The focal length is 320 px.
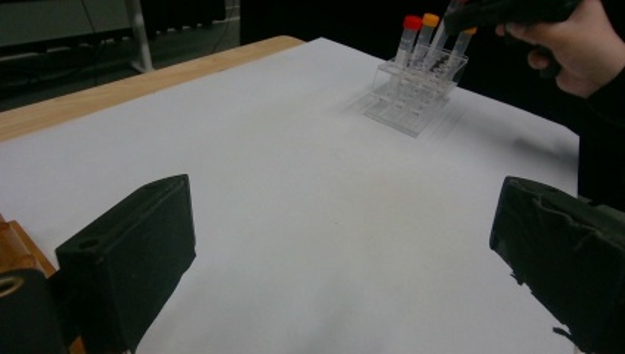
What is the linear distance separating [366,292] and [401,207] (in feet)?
0.352

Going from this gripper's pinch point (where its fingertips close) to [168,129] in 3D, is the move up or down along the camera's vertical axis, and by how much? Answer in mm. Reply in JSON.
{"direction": "up", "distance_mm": 63}

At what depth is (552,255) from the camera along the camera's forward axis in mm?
70

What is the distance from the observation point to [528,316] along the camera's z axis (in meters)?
0.244

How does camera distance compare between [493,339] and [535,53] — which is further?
[535,53]

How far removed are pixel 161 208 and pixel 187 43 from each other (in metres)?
2.416

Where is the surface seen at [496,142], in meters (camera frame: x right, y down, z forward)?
(0.256, -0.049, 0.444)

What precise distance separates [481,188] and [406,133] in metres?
0.118

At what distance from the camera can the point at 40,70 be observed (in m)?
1.612

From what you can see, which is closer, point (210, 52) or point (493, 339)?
point (493, 339)

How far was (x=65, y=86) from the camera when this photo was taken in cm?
154.2

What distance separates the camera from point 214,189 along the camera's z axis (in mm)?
301

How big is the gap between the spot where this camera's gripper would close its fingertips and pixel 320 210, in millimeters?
188

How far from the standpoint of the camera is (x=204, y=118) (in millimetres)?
389

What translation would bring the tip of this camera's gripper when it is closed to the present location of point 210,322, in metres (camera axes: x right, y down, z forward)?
(-0.077, 0.087, 0.095)

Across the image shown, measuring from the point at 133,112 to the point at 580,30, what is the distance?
50.2cm

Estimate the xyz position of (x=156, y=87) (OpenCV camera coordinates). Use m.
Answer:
(-0.229, -0.133, 0.470)

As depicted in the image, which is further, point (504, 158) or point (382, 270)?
point (504, 158)

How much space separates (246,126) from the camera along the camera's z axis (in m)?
0.389

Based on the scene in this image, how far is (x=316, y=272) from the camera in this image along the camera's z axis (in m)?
0.248

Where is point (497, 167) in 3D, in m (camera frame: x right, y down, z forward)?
(0.231, -0.013, 0.397)

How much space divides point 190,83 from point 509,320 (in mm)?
456

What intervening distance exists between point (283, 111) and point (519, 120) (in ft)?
1.244

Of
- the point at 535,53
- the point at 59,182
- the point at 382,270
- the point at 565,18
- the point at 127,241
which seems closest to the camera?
the point at 127,241

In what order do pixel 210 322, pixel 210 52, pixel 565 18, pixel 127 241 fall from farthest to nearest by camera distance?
1. pixel 210 52
2. pixel 565 18
3. pixel 210 322
4. pixel 127 241

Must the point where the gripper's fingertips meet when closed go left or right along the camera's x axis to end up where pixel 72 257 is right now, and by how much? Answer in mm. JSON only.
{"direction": "left", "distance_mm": 52}

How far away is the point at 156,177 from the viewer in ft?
0.991
